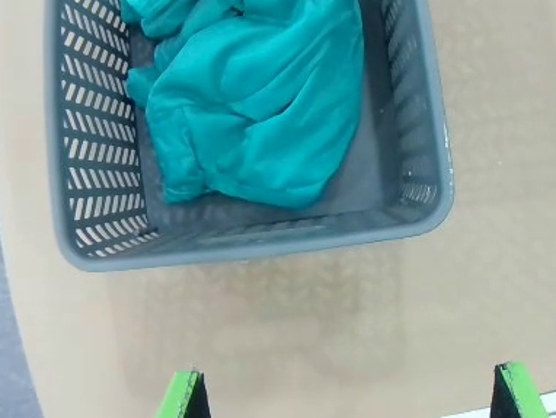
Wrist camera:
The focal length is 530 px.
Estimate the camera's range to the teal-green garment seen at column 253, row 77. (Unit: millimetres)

333 millimetres.

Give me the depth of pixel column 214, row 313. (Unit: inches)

16.2 inches.

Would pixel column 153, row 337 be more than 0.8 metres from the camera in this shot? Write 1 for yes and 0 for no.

0

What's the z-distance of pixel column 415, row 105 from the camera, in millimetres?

301 millimetres.

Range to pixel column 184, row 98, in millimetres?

353 millimetres.

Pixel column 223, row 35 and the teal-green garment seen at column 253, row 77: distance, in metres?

0.036 metres.

